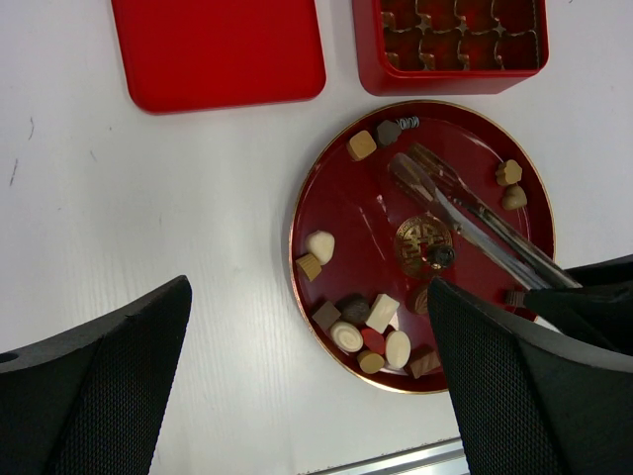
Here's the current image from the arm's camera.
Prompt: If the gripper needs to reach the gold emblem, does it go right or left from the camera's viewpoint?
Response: right

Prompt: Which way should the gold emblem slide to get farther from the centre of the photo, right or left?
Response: right

